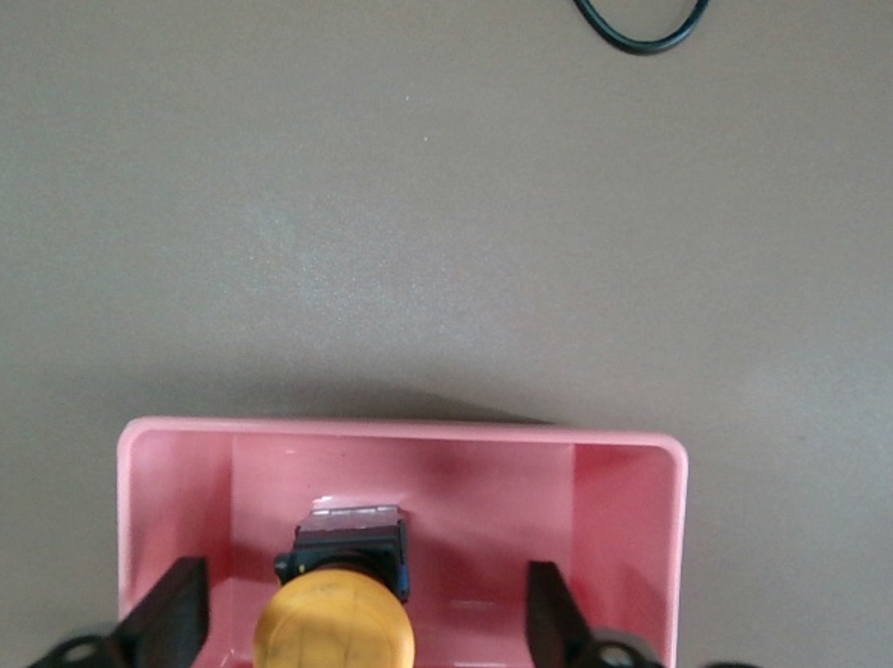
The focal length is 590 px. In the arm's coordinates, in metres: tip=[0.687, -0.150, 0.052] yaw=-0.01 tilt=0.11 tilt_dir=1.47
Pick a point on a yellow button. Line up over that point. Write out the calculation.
Yellow button: pixel (335, 636)
Where the gripper would land: (373, 579)
Gap right in the image ≈ -0.008 m
Gap up in the image ≈ -0.004 m
Image right, in the arm's axes = (cos(yaw), sin(yaw)) = (cos(-0.01), sin(-0.01)) = (1.000, -0.010)
Image up, in the arm's axes = (-sin(yaw), cos(yaw)) = (0.010, 1.000)
Move = gap right * image right + gap up * image up = -0.008 * (1.000, -0.010) + (-0.004) * (0.010, 1.000) = (-0.008, -0.004) m
New position = tip + move = (0.687, -0.150) + (-0.008, -0.004) = (0.679, -0.154) m
Distance to move = sqrt((-0.008)^2 + (-0.004)^2) = 0.009 m
Already lined up (within 0.02 m)? 0.009 < 0.02, so yes
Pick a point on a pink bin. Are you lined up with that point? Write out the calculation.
Pink bin: pixel (493, 496)
Where the gripper would land: (373, 579)
Gap right in the image ≈ 0.042 m
Gap up in the image ≈ 0.010 m
Image right, in the arm's axes = (cos(yaw), sin(yaw)) = (cos(-0.01), sin(-0.01)) = (1.000, -0.010)
Image up, in the arm's axes = (-sin(yaw), cos(yaw)) = (0.010, 1.000)
Move = gap right * image right + gap up * image up = 0.042 * (1.000, -0.010) + 0.010 * (0.010, 1.000) = (0.042, 0.010) m
New position = tip + move = (0.687, -0.150) + (0.042, 0.010) = (0.729, -0.140) m
Distance to move = sqrt(0.042^2 + 0.010^2) = 0.043 m
Lined up (within 0.02 m)? 0.043 >= 0.02, so no
